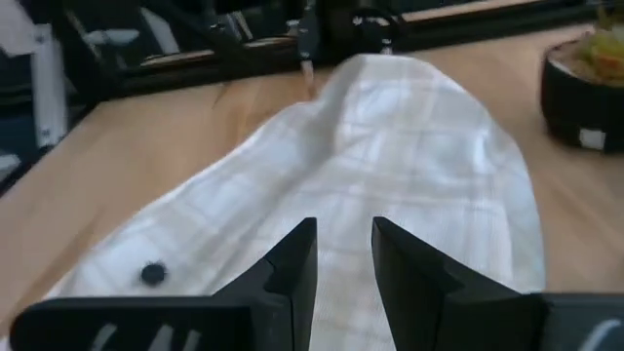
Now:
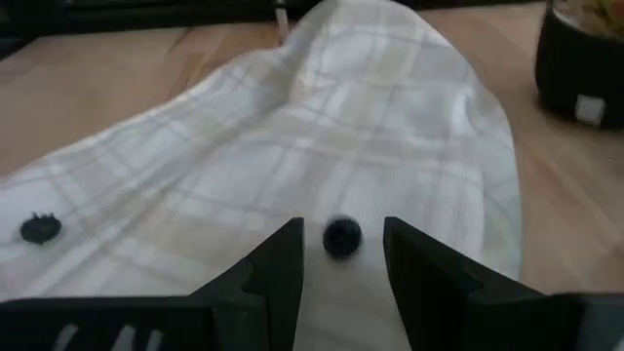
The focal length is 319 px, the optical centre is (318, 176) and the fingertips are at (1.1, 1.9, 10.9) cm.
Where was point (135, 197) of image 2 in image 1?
[221, 243]
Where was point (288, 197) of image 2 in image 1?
[351, 236]
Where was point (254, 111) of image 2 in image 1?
[302, 160]
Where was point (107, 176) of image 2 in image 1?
[192, 226]
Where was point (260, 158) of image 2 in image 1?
[322, 205]
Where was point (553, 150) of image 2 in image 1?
[563, 174]
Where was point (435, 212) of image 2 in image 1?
[471, 241]
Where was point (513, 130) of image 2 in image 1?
[527, 162]
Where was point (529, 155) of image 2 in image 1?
[543, 181]
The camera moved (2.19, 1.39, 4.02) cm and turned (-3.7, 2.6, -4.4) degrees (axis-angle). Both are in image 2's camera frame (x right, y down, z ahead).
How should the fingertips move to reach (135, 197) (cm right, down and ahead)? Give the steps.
Match in image 1: (221, 243)
Lens distortion: small
Corrected for the turn = (221, 243) rotated by (3.7, -2.6, 4.4) degrees = (202, 214)
Parallax in x = 202 - 135 = 67 px
Pixels from centre = 202 - 318 = -116 px
Depth = (focal length · move right - pixels from centre · move ahead) / parallax = (319 · 2.19 - (-116) · 4.02) / 67 = (698.61 - (-466.32)) / 67 = 1164.93 / 67 = 17.4 cm
Right of the camera ≈ -10.2 cm
Down from the camera ≈ 1.2 cm
Offset = (right, down, depth) - fingertips = (-10.2, 1.2, 17.4) - (1.1, 1.9, 10.9) = (-11.3, -0.7, 6.5) cm
Would the fingertips close on that exact spot? no
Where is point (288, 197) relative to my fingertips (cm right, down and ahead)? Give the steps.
Match in image 1: (351, 236)
Lens distortion: small
Corrected for the turn = (351, 236) rotated by (3.7, -2.6, 4.4) degrees = (332, 217)
Parallax in x = 332 - 288 = 44 px
Pixels from centre = 332 - 318 = 14 px
Depth = (focal length · move right - pixels from centre · move ahead) / parallax = (319 · 2.19 - 14 · 4.02) / 44 = (698.61 - 56.28) / 44 = 642.33 / 44 = 14.6 cm
Right of the camera = (x - centre x) · depth / focal length = (288 - 318) · 14.6 / 319 = -1.4 cm
Down from the camera = (y - centre y) · depth / focal length = (197 - 176) · 14.6 / 319 = 1.0 cm
Offset = (right, down, depth) - fingertips = (-1.4, 1.0, 14.6) - (1.1, 1.9, 10.9) = (-2.5, -0.9, 3.7) cm
Would the fingertips close on that exact spot? no
